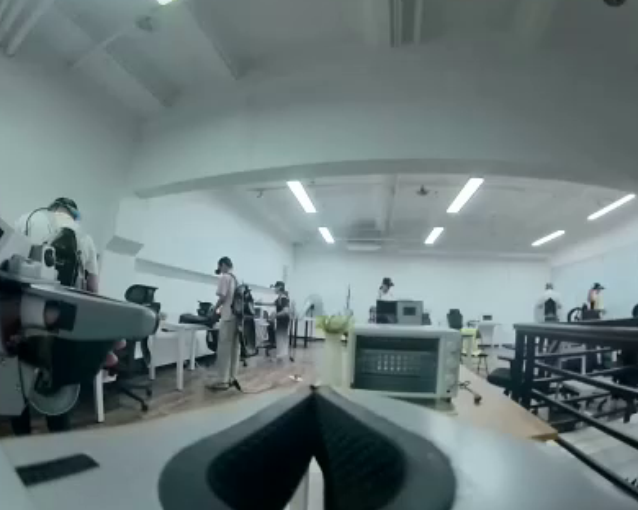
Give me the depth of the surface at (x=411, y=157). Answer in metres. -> 1.635
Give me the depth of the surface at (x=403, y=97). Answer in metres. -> 1.731
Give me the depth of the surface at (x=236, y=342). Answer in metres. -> 2.750
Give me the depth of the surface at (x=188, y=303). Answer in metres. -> 3.332
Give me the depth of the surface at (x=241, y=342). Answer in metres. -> 2.742
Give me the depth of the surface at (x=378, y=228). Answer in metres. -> 5.776
